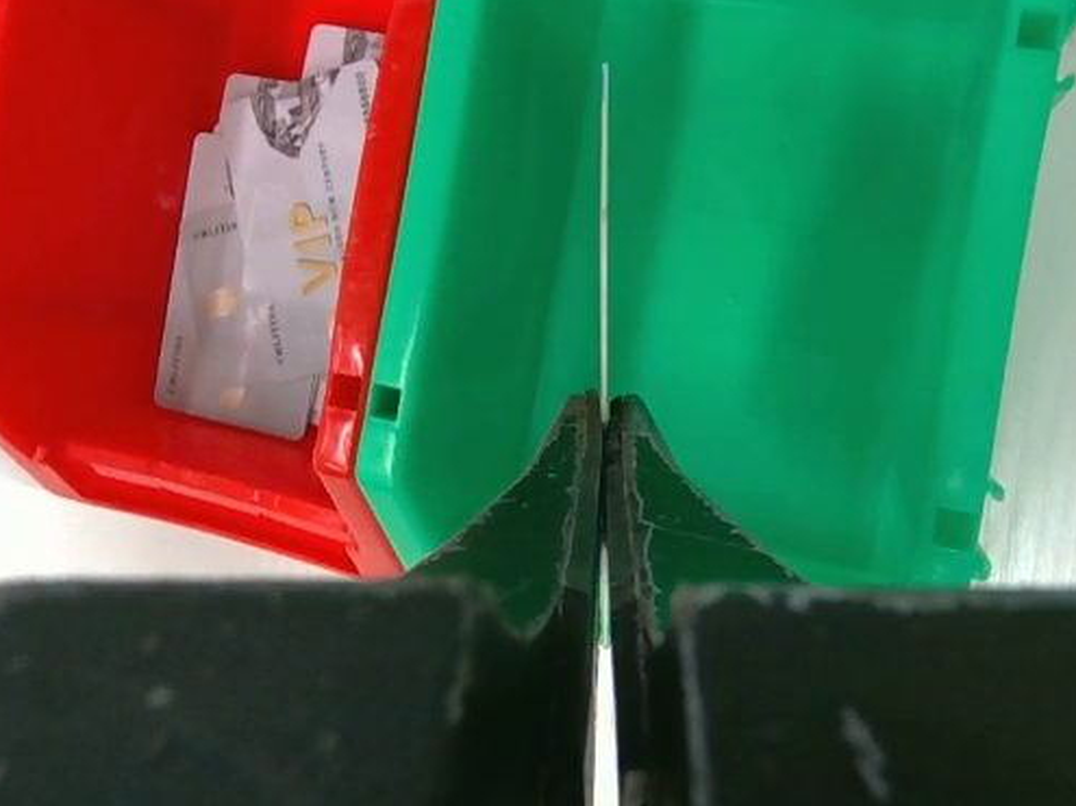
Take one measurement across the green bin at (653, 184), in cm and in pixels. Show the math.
Real size: about 11.8 cm
Edges: (416, 143), (1022, 248)
Size in the image = sqrt((1022 - 416)^2 + (248 - 143)^2) = 615 px
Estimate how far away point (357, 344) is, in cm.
19.5
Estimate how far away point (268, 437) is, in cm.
27.1
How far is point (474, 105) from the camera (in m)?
0.194
